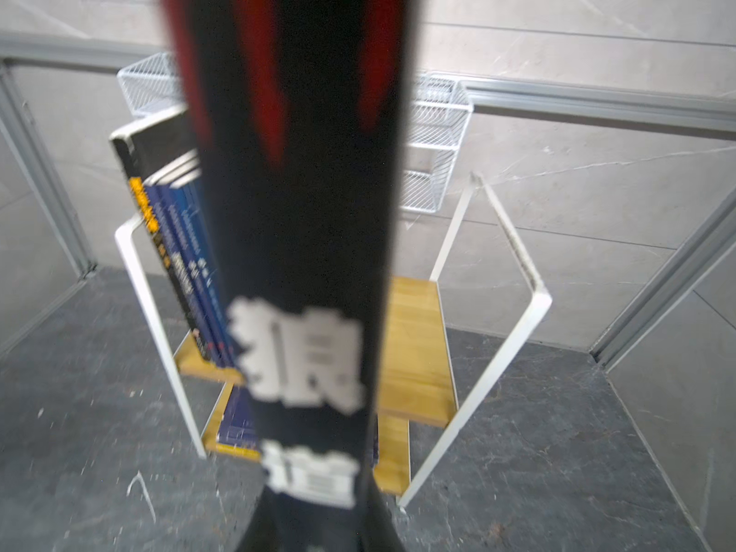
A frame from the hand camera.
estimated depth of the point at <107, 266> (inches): 27.2
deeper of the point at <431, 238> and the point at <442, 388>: point at <431, 238>
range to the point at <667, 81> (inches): 17.6
